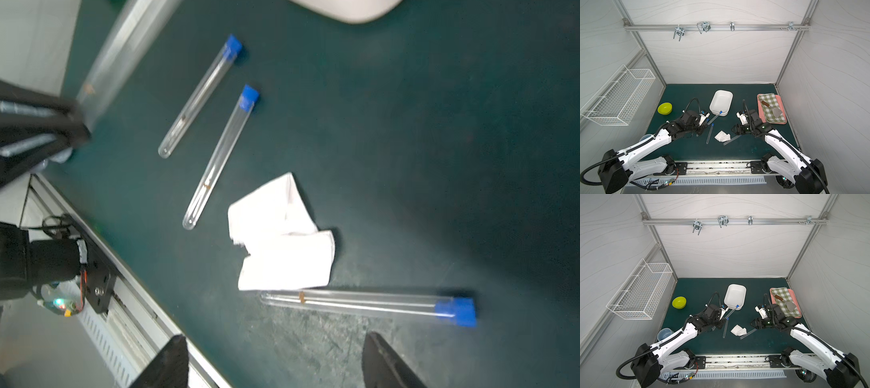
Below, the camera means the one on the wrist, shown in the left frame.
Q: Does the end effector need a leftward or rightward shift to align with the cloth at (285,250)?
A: right
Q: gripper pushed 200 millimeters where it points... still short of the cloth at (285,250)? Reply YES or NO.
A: NO
